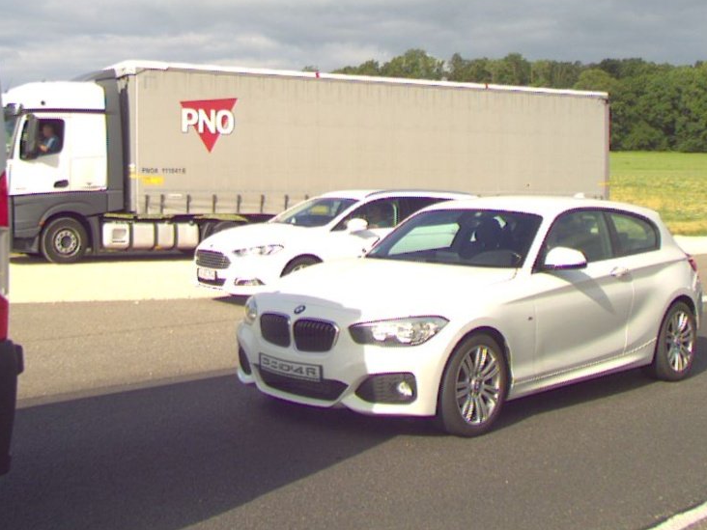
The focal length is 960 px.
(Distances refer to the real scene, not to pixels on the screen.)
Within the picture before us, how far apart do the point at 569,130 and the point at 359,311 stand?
21.2m

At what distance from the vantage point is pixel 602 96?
2644cm

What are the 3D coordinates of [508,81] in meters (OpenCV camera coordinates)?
(3.87, -4.51, 24.71)

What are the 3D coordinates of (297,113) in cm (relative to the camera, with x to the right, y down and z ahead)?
(-127, -331, 2151)

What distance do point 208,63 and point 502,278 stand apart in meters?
15.1

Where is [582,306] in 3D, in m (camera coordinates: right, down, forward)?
(1.53, 0.26, 6.82)

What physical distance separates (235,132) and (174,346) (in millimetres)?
12410

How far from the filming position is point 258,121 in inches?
825

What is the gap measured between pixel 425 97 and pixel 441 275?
17.7m

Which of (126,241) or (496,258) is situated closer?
(496,258)

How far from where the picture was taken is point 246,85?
20776mm

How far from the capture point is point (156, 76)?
1955 centimetres

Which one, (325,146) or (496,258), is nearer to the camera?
(496,258)

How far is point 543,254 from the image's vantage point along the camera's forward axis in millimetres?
6689

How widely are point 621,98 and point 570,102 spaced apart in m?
1.61

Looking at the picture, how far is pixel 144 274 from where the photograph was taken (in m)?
16.5

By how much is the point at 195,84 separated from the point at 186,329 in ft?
36.9

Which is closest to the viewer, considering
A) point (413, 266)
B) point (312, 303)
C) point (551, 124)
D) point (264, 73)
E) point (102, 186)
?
point (312, 303)

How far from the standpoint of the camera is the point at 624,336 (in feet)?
24.0

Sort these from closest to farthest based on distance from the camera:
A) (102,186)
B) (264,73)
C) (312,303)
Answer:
(312,303)
(102,186)
(264,73)

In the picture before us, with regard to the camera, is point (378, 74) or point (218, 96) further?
point (378, 74)

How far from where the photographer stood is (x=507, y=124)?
81.3 feet

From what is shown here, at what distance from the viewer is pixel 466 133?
2407cm
